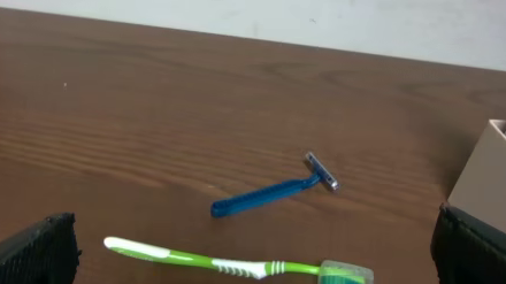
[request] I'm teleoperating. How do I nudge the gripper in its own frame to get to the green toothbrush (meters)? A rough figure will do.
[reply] right by 0.07, down by 0.15 and forward by 0.10
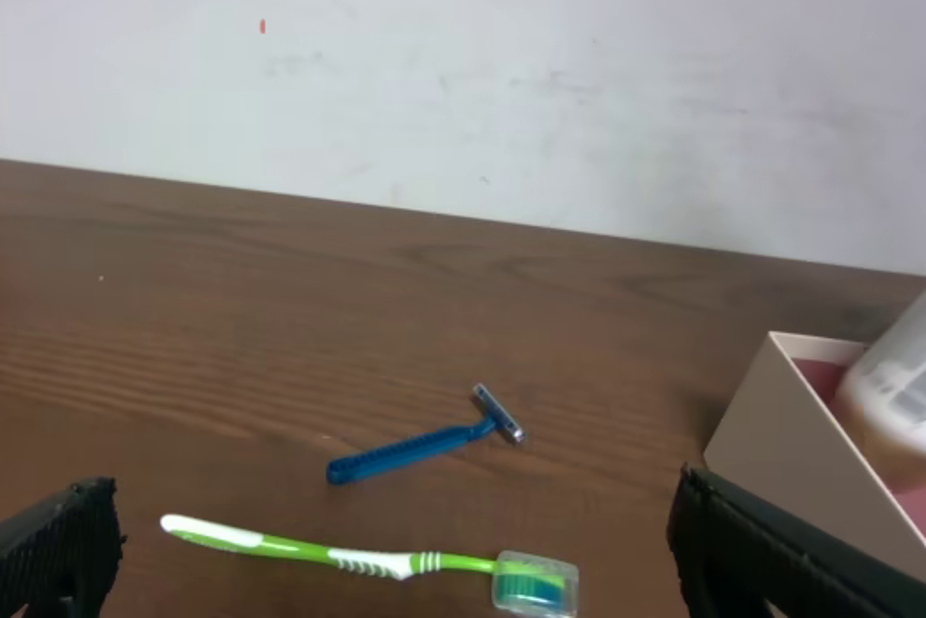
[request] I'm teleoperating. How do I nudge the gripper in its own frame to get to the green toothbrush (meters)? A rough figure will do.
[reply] right by 0.07, down by 0.15 and forward by 0.10
